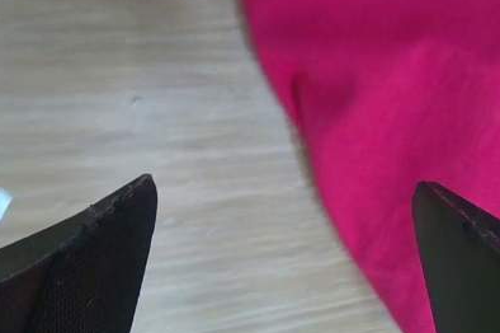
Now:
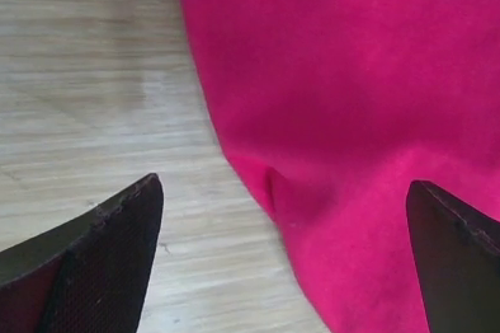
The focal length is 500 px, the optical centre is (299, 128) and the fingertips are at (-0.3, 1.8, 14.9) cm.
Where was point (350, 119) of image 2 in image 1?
[368, 21]
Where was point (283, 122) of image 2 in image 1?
[310, 24]
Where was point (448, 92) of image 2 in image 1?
out of view
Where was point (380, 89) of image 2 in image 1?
out of view
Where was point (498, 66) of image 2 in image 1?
out of view
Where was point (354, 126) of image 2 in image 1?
[372, 27]
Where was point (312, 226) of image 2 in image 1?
[335, 124]
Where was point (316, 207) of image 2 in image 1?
[339, 103]
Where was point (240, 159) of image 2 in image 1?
[270, 63]
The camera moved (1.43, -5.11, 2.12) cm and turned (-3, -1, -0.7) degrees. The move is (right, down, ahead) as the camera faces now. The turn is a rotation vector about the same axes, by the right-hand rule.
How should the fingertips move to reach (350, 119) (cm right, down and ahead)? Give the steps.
Match in image 1: (368, 21)
Lens distortion: small
Corrected for the turn = (368, 21) rotated by (3, 1, 0.7) degrees = (379, -6)
Shift in y = -6 - 119 = -125 px
Pixels from centre = -6 - 128 = -134 px
Depth = (focal length * move down - pixels from centre * move ahead) / shift = (500 * (-5.11) - (-134) * 2.12) / (-125) = (-2555 - (-284.08)) / (-125) = -2270.92 / (-125) = 18.2 cm
Right of the camera = (x - centre x) * depth / focal length = (350 - 299) * 18.2 / 500 = 1.9 cm
Down from the camera = (y - centre y) * depth / focal length = (119 - 128) * 18.2 / 500 = -0.3 cm
From the fingertips = (right, down, depth) - fingertips = (1.9, -0.3, 18.2) - (-0.3, 1.8, 14.9) = (2.2, -2.1, 3.3) cm
Would the fingertips close on that exact spot? no
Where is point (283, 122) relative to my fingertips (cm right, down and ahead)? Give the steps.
Match in image 1: (310, 24)
Lens distortion: small
Corrected for the turn = (310, 24) rotated by (3, 1, 0.7) degrees = (320, -4)
Shift in y = -4 - 122 = -126 px
Pixels from centre = -4 - 128 = -132 px
Depth = (focal length * move down - pixels from centre * move ahead) / shift = (500 * (-5.11) - (-132) * 2.12) / (-126) = (-2555 - (-279.84)) / (-126) = -2275.16 / (-126) = 18.1 cm
Right of the camera = (x - centre x) * depth / focal length = (283 - 299) * 18.1 / 500 = -0.6 cm
Down from the camera = (y - centre y) * depth / focal length = (122 - 128) * 18.1 / 500 = -0.2 cm
From the fingertips = (right, down, depth) - fingertips = (-0.6, -0.2, 18.1) - (-0.3, 1.8, 14.9) = (-0.3, -2.0, 3.2) cm
Would the fingertips close on that exact spot? no
